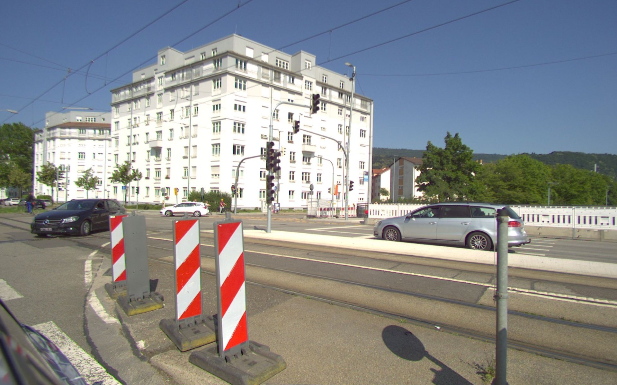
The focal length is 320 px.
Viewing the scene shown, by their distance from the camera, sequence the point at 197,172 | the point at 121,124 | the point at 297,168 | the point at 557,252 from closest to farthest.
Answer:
the point at 557,252 < the point at 197,172 < the point at 297,168 < the point at 121,124

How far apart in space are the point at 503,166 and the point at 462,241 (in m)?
44.9

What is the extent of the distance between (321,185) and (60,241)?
42.1m

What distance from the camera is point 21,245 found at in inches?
399

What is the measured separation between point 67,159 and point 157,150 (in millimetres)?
38665

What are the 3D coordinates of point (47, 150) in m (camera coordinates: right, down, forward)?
(-60.05, -9.23, 75.20)

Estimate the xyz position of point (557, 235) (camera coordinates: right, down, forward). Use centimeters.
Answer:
(1206, 203, 1523)

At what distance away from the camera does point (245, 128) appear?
4263 cm

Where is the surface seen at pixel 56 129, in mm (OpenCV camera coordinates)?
(-55809, -13719, 72349)

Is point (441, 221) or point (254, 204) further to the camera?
point (254, 204)

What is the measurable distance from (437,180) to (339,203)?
64.9ft

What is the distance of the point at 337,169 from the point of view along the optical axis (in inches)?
2116

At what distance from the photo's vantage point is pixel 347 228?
1892 centimetres

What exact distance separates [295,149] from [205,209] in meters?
20.1

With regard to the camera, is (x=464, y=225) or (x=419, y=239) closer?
(x=464, y=225)

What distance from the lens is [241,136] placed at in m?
42.5

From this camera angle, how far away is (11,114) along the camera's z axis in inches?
1554

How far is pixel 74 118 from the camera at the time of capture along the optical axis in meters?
75.3

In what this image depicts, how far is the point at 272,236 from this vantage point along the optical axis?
1206 centimetres

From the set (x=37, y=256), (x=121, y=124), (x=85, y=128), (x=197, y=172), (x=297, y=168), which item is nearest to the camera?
(x=37, y=256)

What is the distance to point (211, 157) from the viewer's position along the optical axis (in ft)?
139

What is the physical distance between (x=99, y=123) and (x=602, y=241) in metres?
88.6
